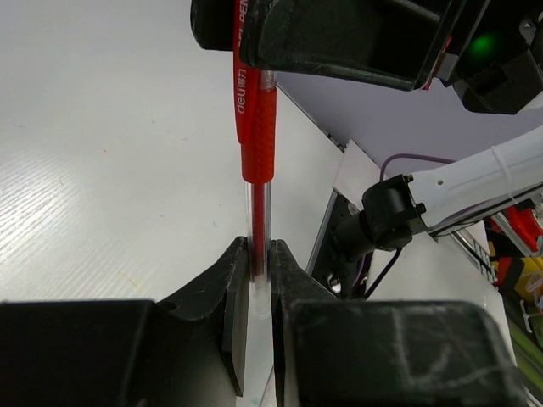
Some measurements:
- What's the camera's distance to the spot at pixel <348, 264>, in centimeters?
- Roughly 51.6 cm.
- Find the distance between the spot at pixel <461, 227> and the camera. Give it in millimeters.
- Roughly 749 mm.
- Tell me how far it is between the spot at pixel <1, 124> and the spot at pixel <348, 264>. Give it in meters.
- Roughly 0.454 m.
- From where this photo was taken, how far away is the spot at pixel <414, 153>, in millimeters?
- Roughly 715 mm.
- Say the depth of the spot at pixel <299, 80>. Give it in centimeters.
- Roughly 68.9 cm.
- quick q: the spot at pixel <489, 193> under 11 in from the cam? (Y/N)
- N.
